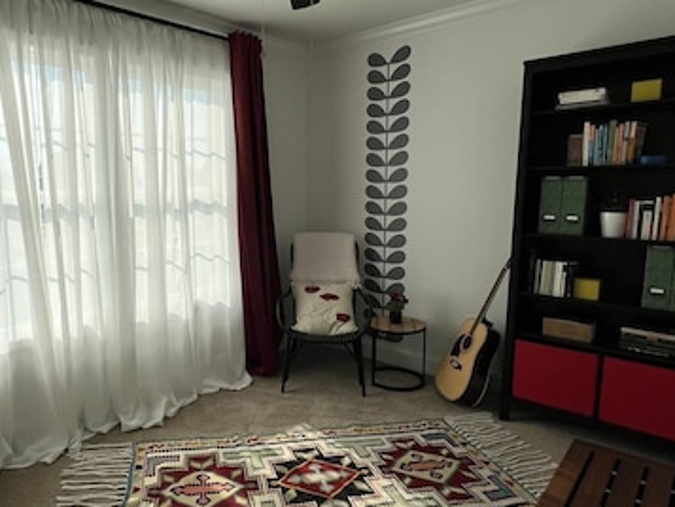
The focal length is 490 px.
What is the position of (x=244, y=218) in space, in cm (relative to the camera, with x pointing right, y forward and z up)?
(-63, 315, 23)

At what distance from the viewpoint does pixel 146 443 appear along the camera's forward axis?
2388 millimetres

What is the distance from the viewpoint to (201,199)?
9.72ft

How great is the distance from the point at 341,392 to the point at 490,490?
43.8 inches

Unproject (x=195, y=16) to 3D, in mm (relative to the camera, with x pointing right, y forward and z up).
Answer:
(-890, 2885, 1465)

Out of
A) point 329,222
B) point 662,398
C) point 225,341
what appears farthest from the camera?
point 329,222

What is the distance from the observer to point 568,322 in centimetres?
280

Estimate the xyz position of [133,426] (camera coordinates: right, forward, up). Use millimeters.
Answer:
(-1134, 2521, -953)

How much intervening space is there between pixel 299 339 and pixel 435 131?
1623 millimetres

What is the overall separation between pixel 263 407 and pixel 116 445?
2.87 ft

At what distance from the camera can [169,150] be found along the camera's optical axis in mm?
2716

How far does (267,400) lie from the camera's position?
2993 millimetres

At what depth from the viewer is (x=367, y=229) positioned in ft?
12.3

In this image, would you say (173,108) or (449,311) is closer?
(173,108)

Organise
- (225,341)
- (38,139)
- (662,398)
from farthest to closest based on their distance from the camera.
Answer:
(225,341), (662,398), (38,139)

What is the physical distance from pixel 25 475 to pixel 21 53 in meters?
1.94

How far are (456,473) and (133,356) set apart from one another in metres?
1.74

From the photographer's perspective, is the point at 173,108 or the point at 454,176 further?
the point at 454,176

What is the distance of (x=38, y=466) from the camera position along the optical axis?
2.10 metres

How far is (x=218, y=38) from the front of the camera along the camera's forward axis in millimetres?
2999

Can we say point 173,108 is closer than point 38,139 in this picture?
No

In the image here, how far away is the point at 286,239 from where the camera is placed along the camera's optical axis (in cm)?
378

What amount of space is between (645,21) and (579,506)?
2.39 m
